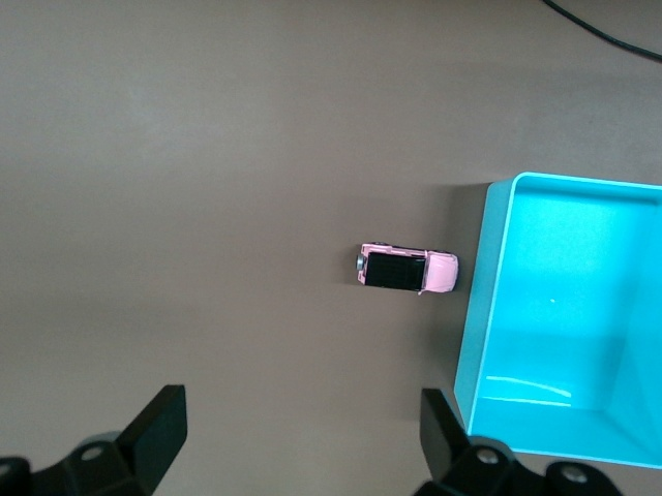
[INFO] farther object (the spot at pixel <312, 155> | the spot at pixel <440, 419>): The spot at pixel <312, 155>
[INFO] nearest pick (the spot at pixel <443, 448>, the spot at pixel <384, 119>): The spot at pixel <443, 448>
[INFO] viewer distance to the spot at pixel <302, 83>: 497 mm
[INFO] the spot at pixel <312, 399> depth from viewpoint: 569 mm
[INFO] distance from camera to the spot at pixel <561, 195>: 507 mm
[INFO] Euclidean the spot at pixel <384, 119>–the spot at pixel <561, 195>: 246 mm
